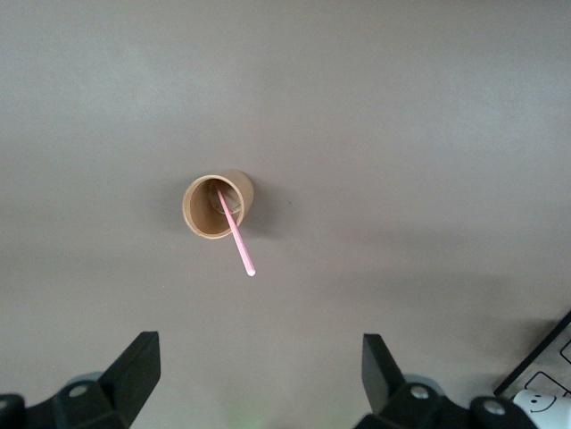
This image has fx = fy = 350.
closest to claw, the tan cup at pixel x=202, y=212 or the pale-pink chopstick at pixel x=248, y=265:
The pale-pink chopstick.
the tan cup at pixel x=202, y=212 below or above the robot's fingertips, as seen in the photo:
Above.
